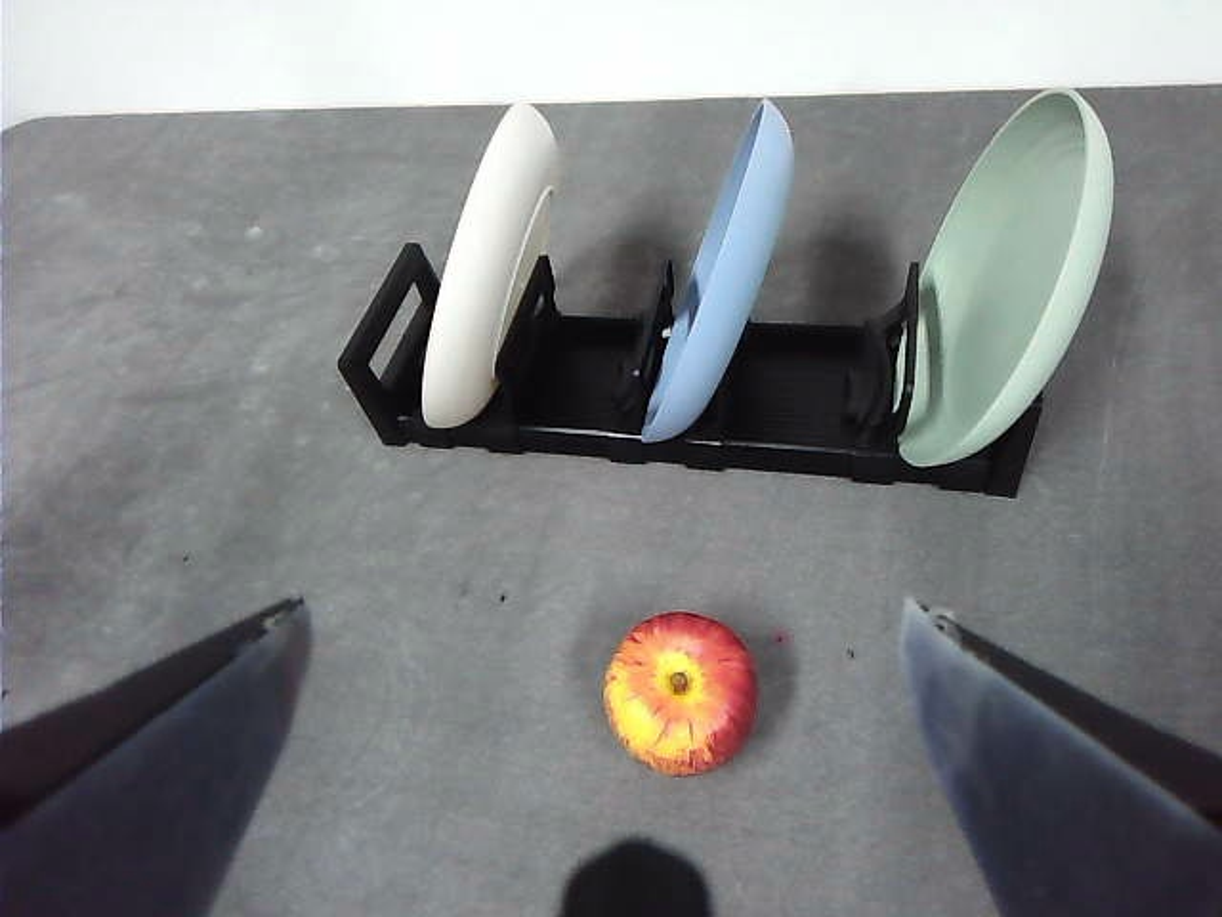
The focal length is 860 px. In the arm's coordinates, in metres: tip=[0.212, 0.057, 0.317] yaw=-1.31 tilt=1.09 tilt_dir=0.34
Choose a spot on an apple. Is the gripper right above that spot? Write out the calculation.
Apple: at (678, 690)
Where the gripper would land: below the image
Offset right in the image: about -0.008 m
Offset up in the image: about 0.106 m
Image right, in the arm's axes = (cos(yaw), sin(yaw)) = (cos(-1.31), sin(-1.31)) = (0.258, -0.966)
Image up, in the arm's axes = (-sin(yaw), cos(yaw)) = (0.966, 0.258)
Move = offset right * image right + offset up * image up = -0.008 * (0.258, -0.966) + 0.106 * (0.966, 0.258) = (0.100, 0.035) m
Target = tip + move = (0.212, 0.057) + (0.100, 0.035) = (0.312, 0.092) m
Distance to move = sqrt(0.100^2 + 0.035^2) = 0.106 m
Lined up (within 0.02 m)? 0.106 >= 0.02, so no
